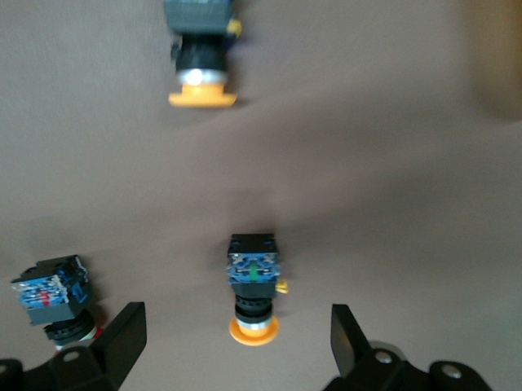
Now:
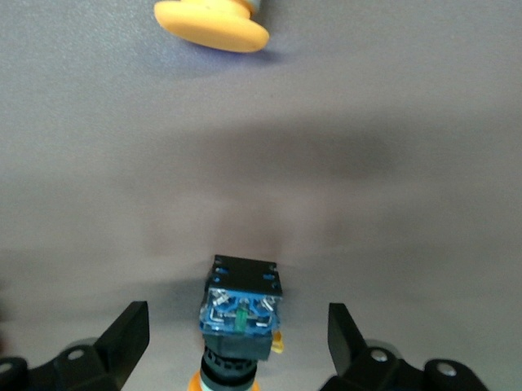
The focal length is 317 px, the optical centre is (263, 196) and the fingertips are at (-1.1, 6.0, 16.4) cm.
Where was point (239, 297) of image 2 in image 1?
[250, 257]
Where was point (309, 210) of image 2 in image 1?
[288, 195]
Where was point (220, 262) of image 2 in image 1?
[235, 238]
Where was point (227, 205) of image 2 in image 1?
[233, 200]
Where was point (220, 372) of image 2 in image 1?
[247, 309]
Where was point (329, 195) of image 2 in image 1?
[302, 183]
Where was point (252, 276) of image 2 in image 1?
[256, 243]
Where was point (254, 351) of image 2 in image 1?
[266, 291]
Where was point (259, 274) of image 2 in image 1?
[261, 242]
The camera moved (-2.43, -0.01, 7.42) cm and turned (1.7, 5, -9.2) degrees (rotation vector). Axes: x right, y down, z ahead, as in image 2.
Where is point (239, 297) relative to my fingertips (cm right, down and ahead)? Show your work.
In image 1: (250, 257)
Lens distortion: small
Without the rotation = (250, 257) rotated by (-1.7, -5, 9.2) degrees = (212, 262)
Parallax in y = 262 - 297 = -35 px
Pixels from centre = 262 - 196 = 66 px
Depth = (focal length · move down - pixels from centre · move ahead) / parallax = (317 · (-0.01) - 66 · 7.42) / (-35) = (-3.17 - 489.72) / (-35) = -492.89 / (-35) = 14.1 cm
Right of the camera = (x - centre x) · depth / focal length = (239 - 263) · 14.1 / 317 = -1.1 cm
Down from the camera = (y - centre y) · depth / focal length = (297 - 196) · 14.1 / 317 = 4.5 cm
From the fingertips = (right, down, depth) - fingertips = (-1.1, 4.5, 14.1) - (-1.1, 6.0, 16.4) = (0.0, -1.5, -2.3) cm
Is that point where the fingertips would close? maybe
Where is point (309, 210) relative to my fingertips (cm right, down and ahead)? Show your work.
In image 1: (288, 195)
Lens distortion: small
Without the rotation = (288, 195) rotated by (-1.7, -5, 9.2) degrees = (259, 206)
Parallax in x = 259 - 309 = -50 px
Pixels from centre = 259 - 263 = -4 px
Depth = (focal length · move right - pixels from centre · move ahead) / parallax = (317 · (-2.43) - (-4) · 7.42) / (-50) = (-770.31 - (-29.68)) / (-50) = -740.63 / (-50) = 14.8 cm
Right of the camera = (x - centre x) · depth / focal length = (309 - 263) · 14.8 / 317 = 2.1 cm
Down from the camera = (y - centre y) · depth / focal length = (210 - 196) · 14.8 / 317 = 0.7 cm
From the fingertips = (right, down, depth) - fingertips = (2.1, 0.7, 14.8) - (-1.1, 6.0, 16.4) = (3.2, -5.3, -1.6) cm
Is that point where the fingertips would close? no
